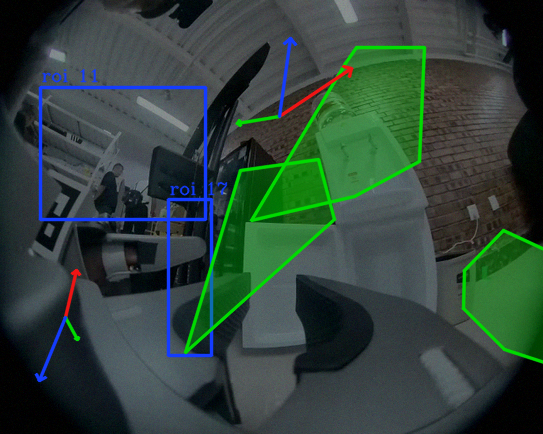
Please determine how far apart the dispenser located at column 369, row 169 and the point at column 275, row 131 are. 1.274 metres
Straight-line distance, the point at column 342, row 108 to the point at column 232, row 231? 0.865 metres
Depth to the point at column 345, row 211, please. 0.365 metres
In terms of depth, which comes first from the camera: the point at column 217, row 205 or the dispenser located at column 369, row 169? the dispenser located at column 369, row 169
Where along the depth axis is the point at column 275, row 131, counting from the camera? 1.331 metres
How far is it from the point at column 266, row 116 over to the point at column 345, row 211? 1.847 metres
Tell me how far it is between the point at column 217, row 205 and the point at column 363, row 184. 0.752 metres
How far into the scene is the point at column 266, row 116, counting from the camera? 1.569 metres
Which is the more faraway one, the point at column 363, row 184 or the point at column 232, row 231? the point at column 232, row 231
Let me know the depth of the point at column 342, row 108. 0.521 metres
